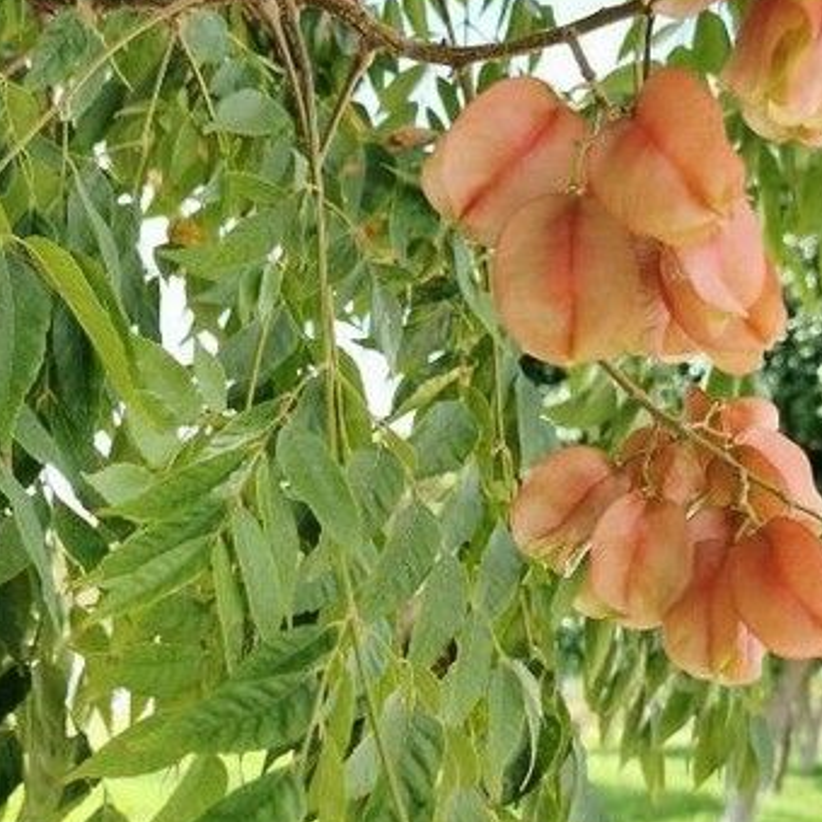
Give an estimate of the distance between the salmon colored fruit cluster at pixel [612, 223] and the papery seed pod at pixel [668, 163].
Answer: ~1.4 inches
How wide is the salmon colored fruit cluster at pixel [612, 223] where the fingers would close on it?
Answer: ~3.7 inches
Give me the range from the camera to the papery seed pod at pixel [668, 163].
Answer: ~34.2 inches
